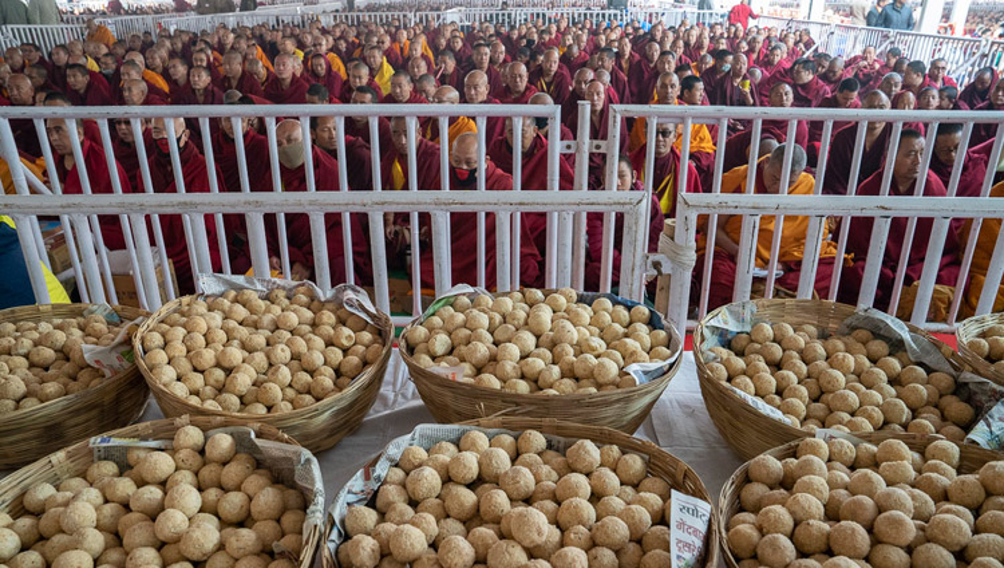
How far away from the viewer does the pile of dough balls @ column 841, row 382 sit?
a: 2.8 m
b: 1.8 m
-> b
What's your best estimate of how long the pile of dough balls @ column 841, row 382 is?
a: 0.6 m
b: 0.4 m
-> a
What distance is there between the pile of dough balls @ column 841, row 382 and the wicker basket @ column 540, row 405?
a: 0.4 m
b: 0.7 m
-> b
